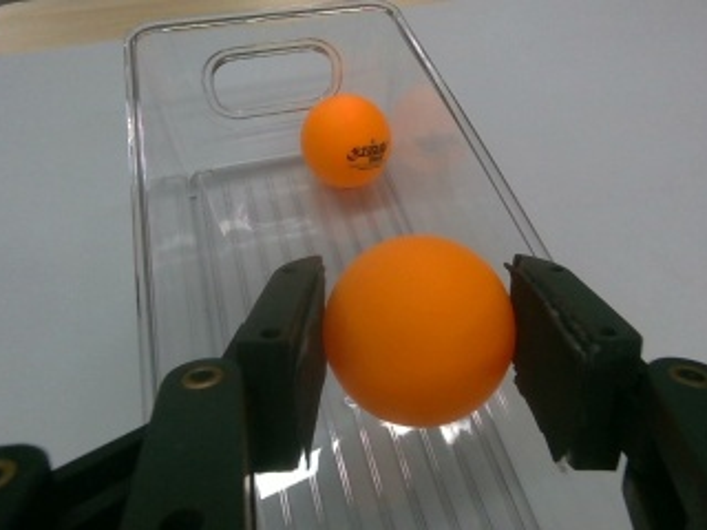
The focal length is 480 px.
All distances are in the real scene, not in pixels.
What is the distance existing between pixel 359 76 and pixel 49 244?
0.15m

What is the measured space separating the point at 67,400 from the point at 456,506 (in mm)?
142

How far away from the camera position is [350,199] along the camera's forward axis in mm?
226

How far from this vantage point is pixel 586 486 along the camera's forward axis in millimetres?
160

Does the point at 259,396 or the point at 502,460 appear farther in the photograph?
the point at 502,460

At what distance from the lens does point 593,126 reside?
0.849ft

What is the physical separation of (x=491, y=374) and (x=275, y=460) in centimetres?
4.0

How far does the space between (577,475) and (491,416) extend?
3.4 cm

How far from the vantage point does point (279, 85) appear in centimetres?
26.7

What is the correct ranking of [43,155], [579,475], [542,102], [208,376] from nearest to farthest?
[208,376], [579,475], [43,155], [542,102]

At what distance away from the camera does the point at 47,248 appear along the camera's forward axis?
0.21 m

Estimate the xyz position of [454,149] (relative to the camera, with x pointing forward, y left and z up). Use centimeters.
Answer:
(24.6, -5.2, 6.0)

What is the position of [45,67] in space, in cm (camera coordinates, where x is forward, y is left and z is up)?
(27.2, 17.2, 11.1)

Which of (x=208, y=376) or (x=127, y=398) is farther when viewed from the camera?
(x=127, y=398)

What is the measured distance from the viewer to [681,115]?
267 millimetres

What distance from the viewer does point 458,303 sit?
0.268 ft

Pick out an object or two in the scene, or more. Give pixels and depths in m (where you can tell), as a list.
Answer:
- tray (151, 321)
- ball (418, 330): 0.081 m

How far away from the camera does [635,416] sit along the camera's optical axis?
0.227 feet
